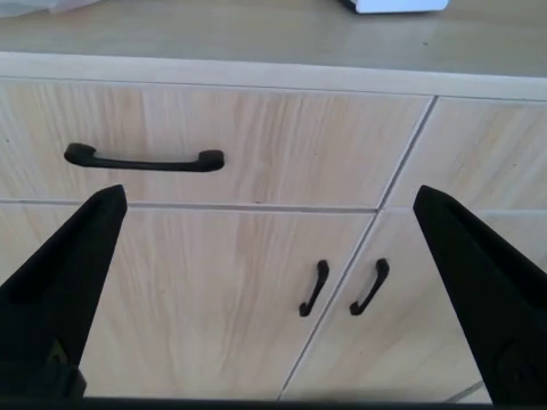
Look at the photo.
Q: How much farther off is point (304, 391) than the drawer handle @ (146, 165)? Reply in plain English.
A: From the camera, point (304, 391) is more distant than the drawer handle @ (146, 165) by 0.475 m.
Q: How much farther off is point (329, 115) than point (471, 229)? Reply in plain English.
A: From the camera, point (329, 115) is more distant than point (471, 229) by 0.205 m.
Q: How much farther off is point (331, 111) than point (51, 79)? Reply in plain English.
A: From the camera, point (331, 111) is more distant than point (51, 79) by 0.047 m.
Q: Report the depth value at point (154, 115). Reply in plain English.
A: The distance from the camera to point (154, 115) is 0.292 m.
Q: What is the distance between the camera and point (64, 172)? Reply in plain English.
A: Looking through the camera, point (64, 172) is about 0.321 m away.
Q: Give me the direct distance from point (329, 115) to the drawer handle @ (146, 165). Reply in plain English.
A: distance from point (329, 115) to the drawer handle @ (146, 165) is roughly 0.156 m
